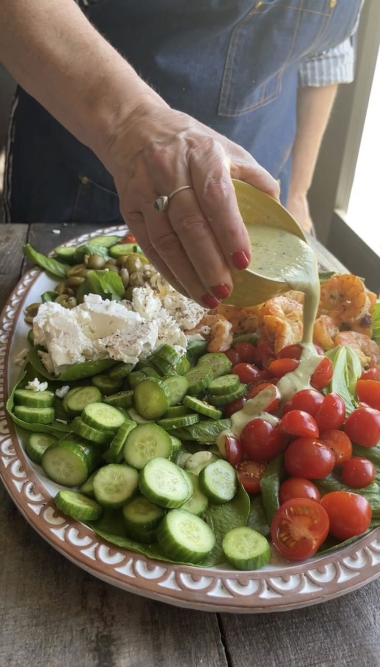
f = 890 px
To grasp the cucumber slice seen at [185, 537], what opening width is needed in millimeters?
=> It measures about 28 mm.
To grasp the cherry tomato seen at [299, 528], what opening width is needed in millimeters?
=> It measures about 28 mm.
depth from camera for the cherry tomato seen at [299, 528]
Measure in millimeters.
=> It's roughly 442 mm from the lens.
